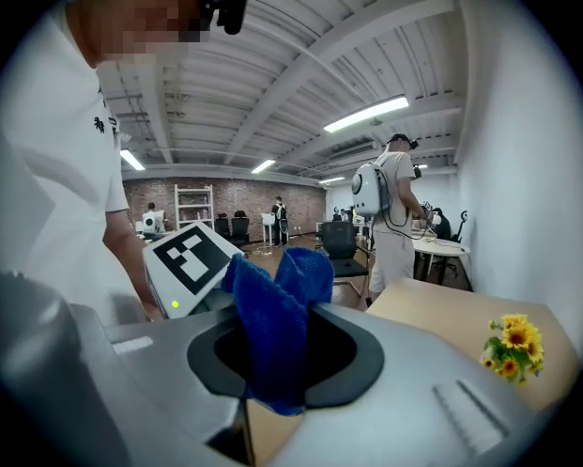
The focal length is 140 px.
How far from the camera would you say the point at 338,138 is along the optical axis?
2.370 meters

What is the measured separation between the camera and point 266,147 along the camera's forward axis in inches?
127.10

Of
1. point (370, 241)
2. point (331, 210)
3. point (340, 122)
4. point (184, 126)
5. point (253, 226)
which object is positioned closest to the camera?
point (340, 122)

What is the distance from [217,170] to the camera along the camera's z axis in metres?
3.680

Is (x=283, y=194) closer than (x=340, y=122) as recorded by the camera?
No

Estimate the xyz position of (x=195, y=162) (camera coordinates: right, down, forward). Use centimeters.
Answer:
(-278.2, -206.4, 339.6)

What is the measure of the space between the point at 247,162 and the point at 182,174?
6.301 feet

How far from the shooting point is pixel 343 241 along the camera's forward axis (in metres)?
1.800

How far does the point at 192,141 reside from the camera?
96.11 inches

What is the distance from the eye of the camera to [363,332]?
0.236 feet

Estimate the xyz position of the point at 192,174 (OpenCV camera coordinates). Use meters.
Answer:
(-2.752, -1.643, 3.318)

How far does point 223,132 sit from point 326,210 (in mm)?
4788

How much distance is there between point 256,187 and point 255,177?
351 mm

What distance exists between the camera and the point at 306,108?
6.054 ft

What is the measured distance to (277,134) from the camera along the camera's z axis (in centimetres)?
267.6

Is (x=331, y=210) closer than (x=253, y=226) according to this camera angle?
No

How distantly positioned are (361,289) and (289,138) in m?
3.293

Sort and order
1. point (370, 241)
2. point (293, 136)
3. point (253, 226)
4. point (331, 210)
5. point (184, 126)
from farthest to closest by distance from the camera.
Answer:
point (331, 210) > point (253, 226) > point (370, 241) > point (293, 136) > point (184, 126)

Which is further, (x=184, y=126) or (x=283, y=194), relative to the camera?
(x=283, y=194)

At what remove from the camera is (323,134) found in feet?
8.545

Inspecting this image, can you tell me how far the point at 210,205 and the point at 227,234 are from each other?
2.850 ft

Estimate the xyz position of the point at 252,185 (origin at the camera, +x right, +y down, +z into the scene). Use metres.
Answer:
(-1.305, -1.584, 4.461)

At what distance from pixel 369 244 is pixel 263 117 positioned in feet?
12.505
